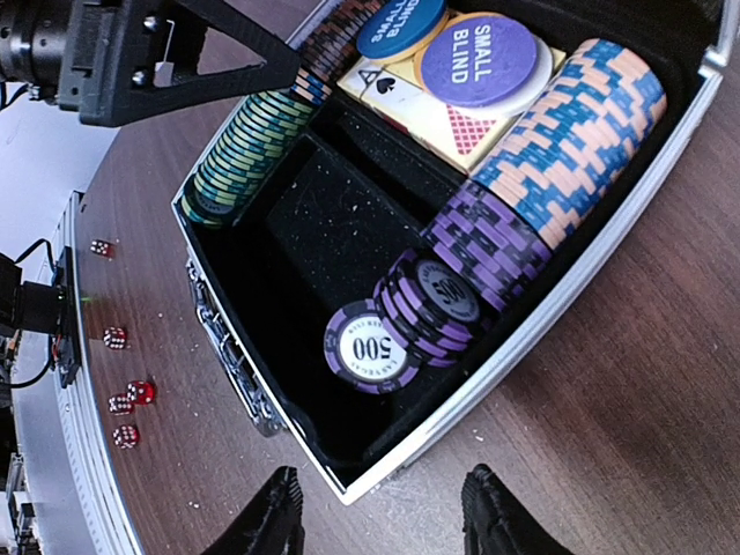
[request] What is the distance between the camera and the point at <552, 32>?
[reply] 12.4 centimetres.
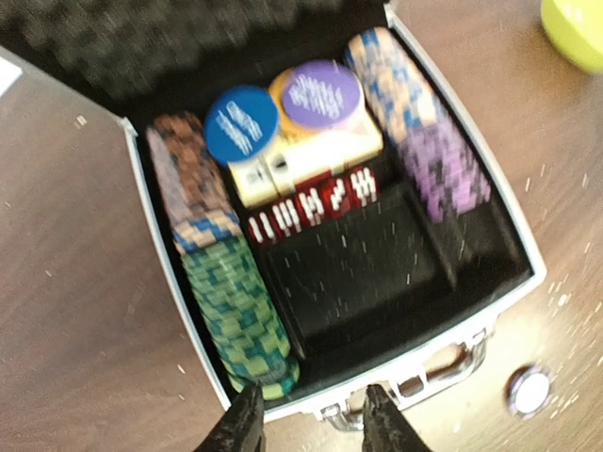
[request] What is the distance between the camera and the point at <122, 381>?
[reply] 19.6 centimetres.
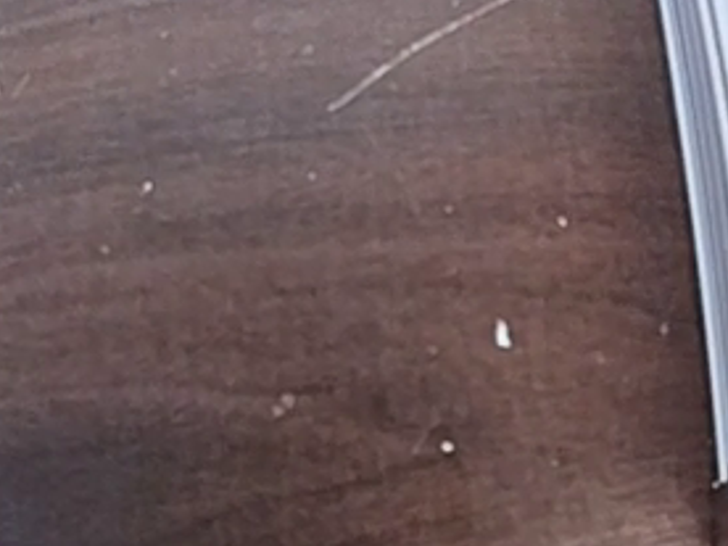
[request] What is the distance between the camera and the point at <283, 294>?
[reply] 15.7 centimetres.
